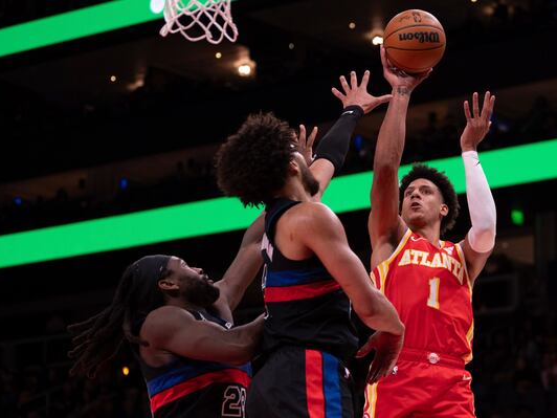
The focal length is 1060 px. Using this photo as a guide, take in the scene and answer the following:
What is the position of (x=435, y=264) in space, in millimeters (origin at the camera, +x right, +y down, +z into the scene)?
(710, 252, 4830)

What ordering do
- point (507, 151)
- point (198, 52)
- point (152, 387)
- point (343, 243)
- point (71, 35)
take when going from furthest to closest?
1. point (198, 52)
2. point (71, 35)
3. point (507, 151)
4. point (152, 387)
5. point (343, 243)

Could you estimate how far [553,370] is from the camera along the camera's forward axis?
11725 millimetres

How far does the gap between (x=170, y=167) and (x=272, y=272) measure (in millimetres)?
19819

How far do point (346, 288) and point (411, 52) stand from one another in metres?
1.74

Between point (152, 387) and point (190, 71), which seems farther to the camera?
point (190, 71)

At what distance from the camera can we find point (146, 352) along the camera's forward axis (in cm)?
424

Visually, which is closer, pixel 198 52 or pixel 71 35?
pixel 71 35

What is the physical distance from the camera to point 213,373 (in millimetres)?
4242

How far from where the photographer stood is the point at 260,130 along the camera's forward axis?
3.71 m

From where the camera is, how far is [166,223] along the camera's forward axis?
15778 millimetres

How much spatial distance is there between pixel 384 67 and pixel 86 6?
13.1 metres

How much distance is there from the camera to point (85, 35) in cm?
1681

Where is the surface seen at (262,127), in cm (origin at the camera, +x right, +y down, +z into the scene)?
(-6, -29, 372)

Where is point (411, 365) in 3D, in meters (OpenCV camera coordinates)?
(0.58, 0.68, 4.63)

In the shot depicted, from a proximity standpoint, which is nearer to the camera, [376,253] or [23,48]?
[376,253]

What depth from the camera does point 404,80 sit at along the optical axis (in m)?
4.73

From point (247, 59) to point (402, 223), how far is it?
17.2 m

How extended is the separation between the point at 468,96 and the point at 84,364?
42.6 ft

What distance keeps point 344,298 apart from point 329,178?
2.80 feet

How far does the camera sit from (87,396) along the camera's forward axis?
608 inches

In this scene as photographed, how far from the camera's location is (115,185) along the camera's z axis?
23181mm

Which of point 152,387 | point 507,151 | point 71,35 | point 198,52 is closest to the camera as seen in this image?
point 152,387
